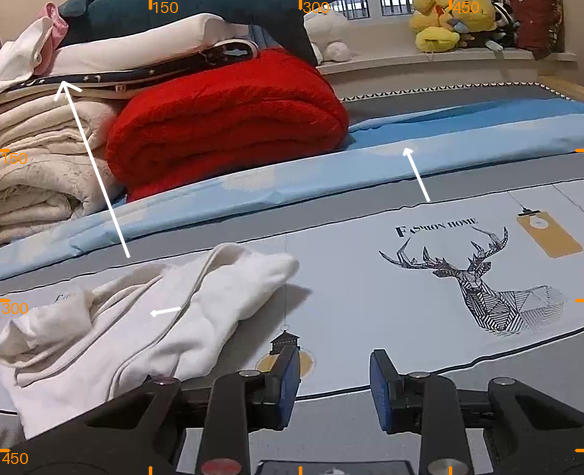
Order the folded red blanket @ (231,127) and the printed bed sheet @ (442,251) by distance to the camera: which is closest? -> The printed bed sheet is the nearer one.
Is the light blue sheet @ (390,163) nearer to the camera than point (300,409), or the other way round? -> The nearer one is point (300,409).
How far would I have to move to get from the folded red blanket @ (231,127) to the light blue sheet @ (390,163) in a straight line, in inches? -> About 14.4 in, straight-line.
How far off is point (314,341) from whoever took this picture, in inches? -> 16.5 in, roughly.
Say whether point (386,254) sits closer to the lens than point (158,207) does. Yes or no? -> yes
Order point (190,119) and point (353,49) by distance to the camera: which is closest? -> Pretty sure it's point (190,119).
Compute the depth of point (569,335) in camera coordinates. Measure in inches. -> It's roughly 12.6 in from the lens.
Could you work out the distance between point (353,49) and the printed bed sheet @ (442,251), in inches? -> Best guess: 44.8 in.
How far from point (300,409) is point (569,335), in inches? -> approx 11.6 in
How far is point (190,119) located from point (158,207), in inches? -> My estimate is 8.3 in.
